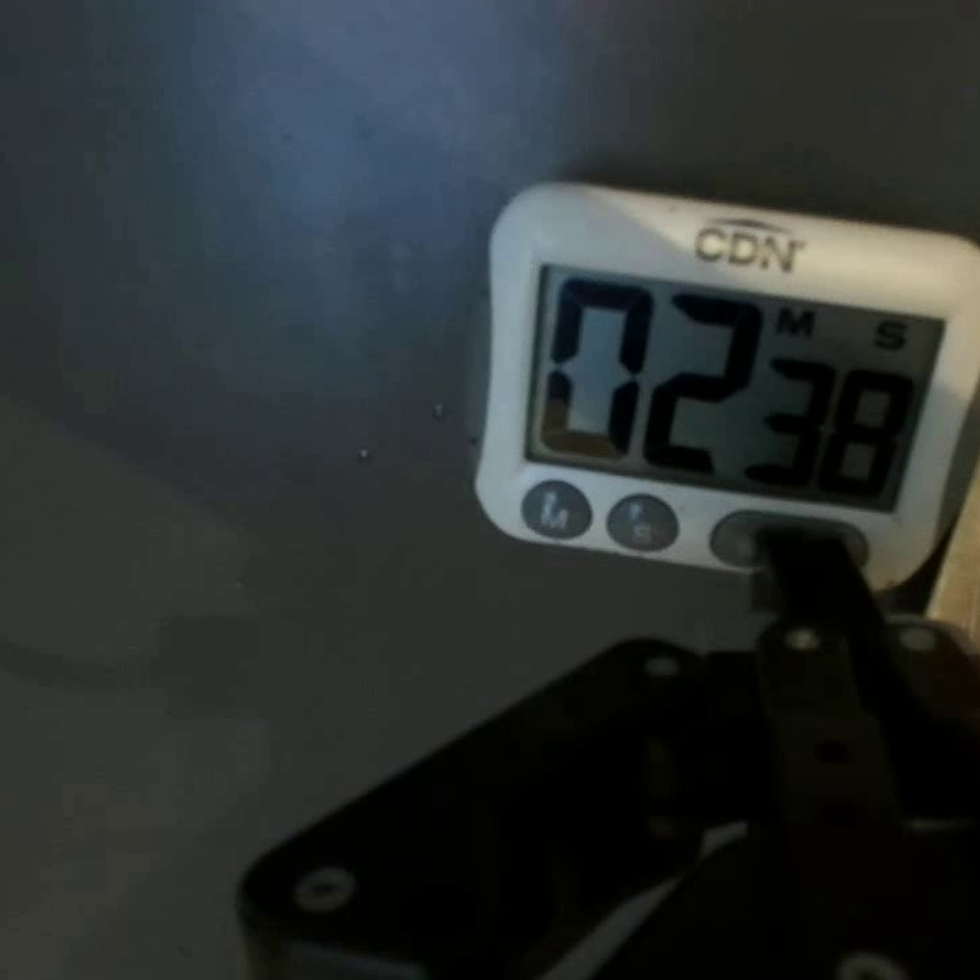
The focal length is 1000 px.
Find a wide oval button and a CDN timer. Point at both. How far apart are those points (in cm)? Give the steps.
Wide oval button: pixel (737, 535), depth ≈ 17.0 cm
CDN timer: pixel (619, 217), depth ≈ 15.2 cm
Difference in the image plane ≈ 5.3 cm
Depth difference = 17.0 - 15.2 = 1.8 cm
Total distance = sqrt(difference in the image plane^2 + depth difference^2) = sqrt(5.3^2 + 1.8^2) = 5.6 cm
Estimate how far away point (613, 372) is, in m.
0.161
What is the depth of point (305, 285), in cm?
18.6
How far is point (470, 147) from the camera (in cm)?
17.3
